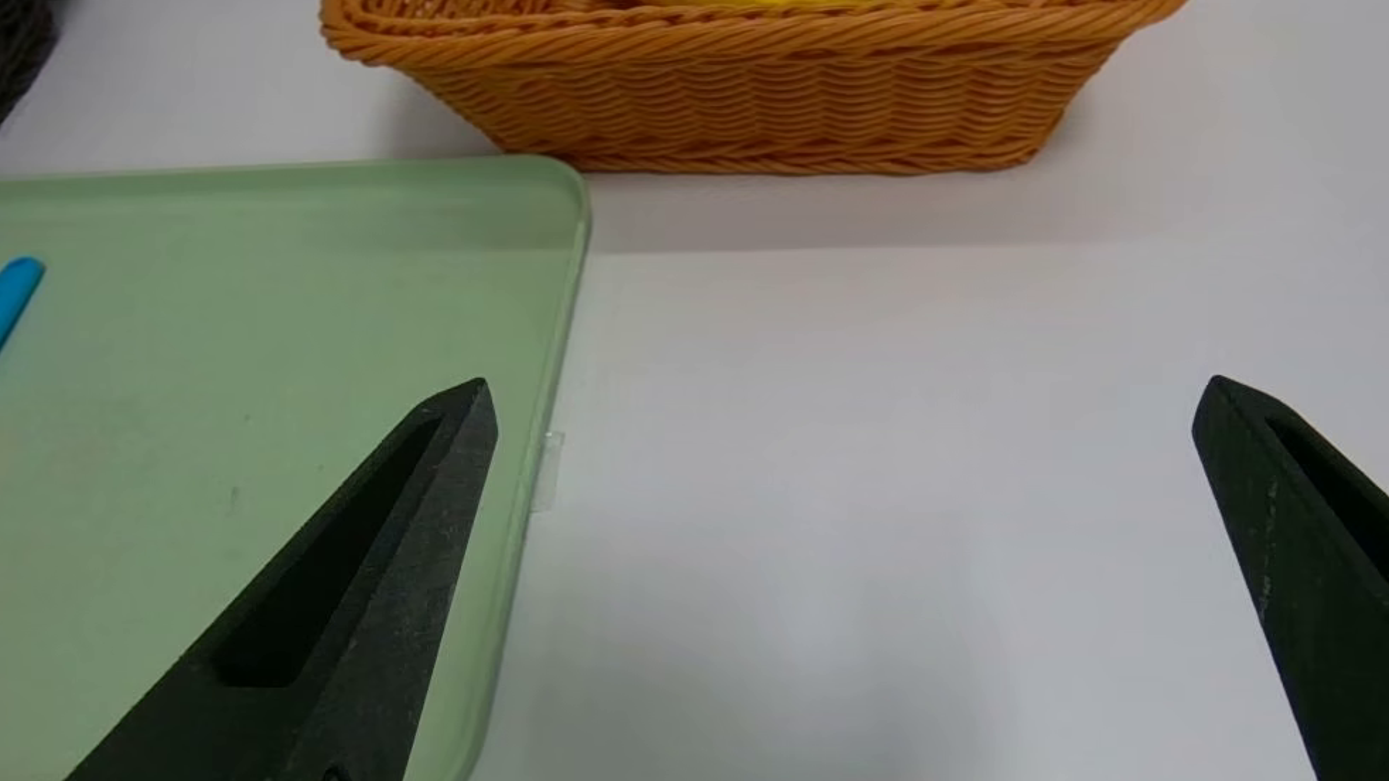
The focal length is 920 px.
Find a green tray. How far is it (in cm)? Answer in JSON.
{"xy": [268, 302], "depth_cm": 35.6}
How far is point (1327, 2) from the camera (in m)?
0.411
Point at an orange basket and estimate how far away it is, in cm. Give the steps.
Position in the image: (903, 85)
Opposite edges: (341, 53), (1111, 53)
Apparent span = 1111 - 341 = 770 px
True span ≈ 25.1 cm
Distance = focal length × true span / apparent span = 920 × 25.1 / 770 = 30.0 cm
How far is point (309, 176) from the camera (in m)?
0.386
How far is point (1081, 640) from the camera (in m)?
0.257
